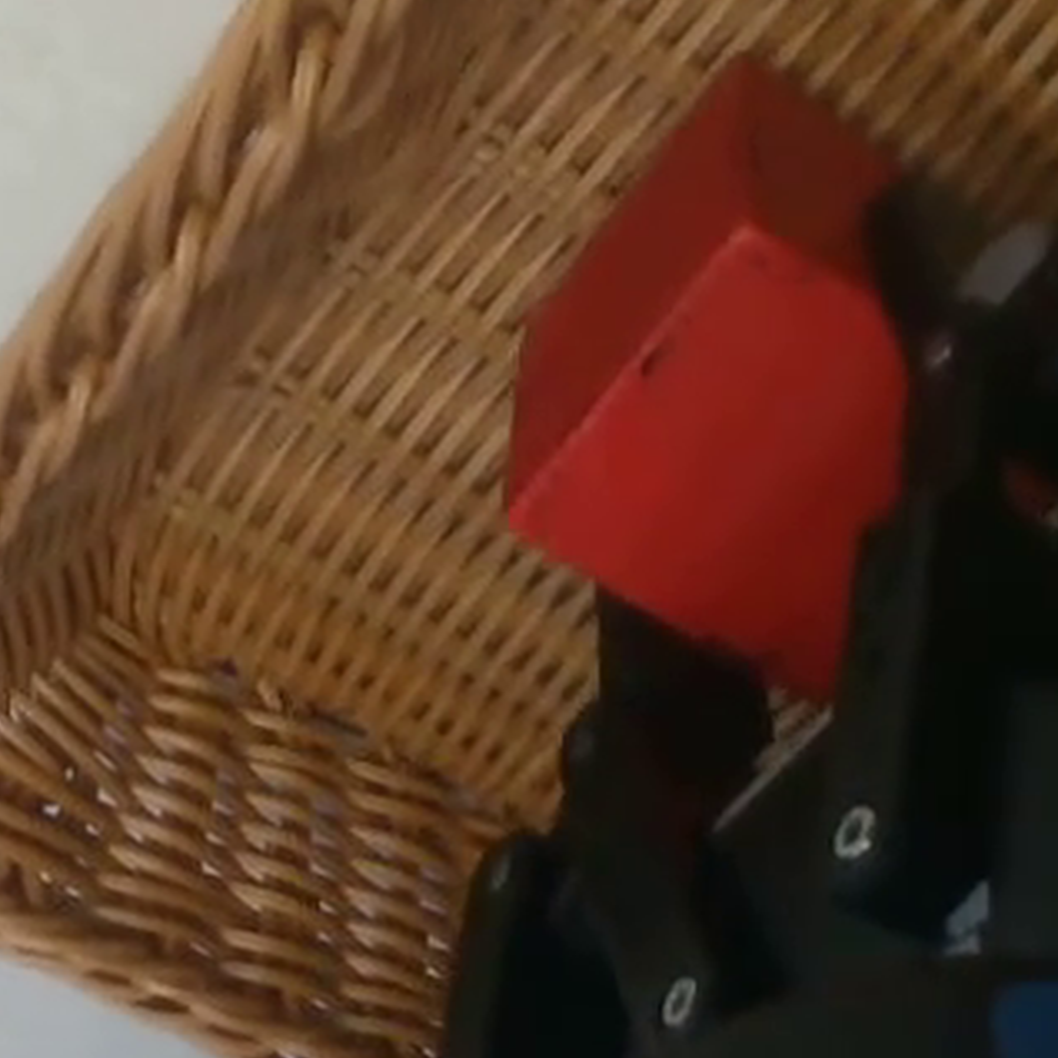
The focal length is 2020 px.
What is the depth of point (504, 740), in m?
0.350
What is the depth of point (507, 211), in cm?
28.5
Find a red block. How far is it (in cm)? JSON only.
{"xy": [703, 430], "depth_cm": 23.6}
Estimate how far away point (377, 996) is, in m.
0.335
